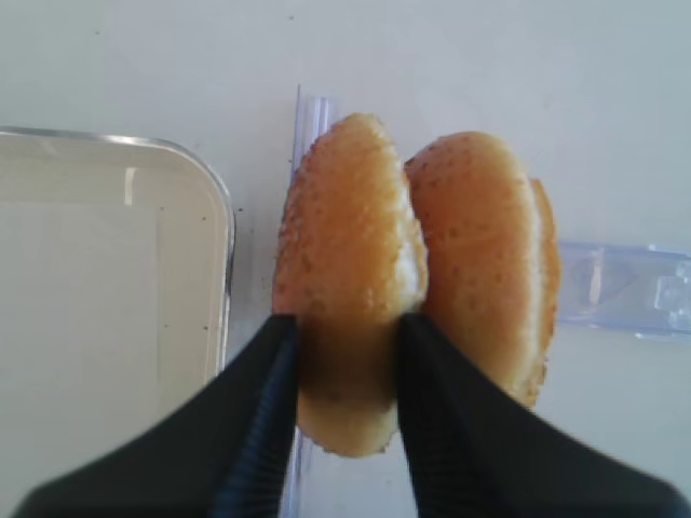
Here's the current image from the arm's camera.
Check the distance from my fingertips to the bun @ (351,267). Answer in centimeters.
2.4 cm.
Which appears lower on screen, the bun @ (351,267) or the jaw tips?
The jaw tips.
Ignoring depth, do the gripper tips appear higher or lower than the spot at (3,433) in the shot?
Higher.
